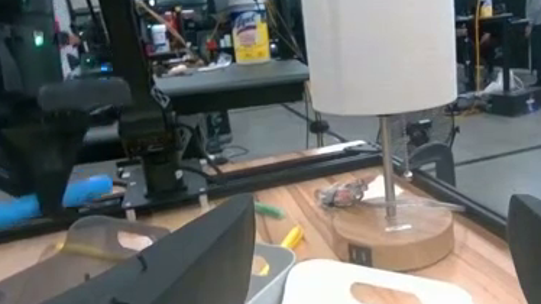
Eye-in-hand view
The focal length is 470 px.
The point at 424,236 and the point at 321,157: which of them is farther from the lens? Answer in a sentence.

The point at 321,157 is further away.

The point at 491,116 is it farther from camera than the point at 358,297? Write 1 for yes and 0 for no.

1

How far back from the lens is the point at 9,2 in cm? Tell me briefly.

About 37.2cm from the camera.

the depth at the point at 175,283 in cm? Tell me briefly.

About 6.8cm from the camera.

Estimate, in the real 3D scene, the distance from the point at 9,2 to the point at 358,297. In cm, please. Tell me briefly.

Roughly 34.7cm.

